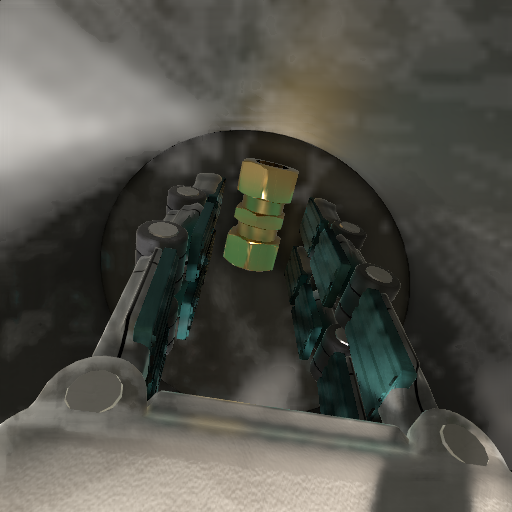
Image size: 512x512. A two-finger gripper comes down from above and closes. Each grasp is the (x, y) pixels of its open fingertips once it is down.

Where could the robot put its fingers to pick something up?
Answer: [[212, 217], [302, 239]]

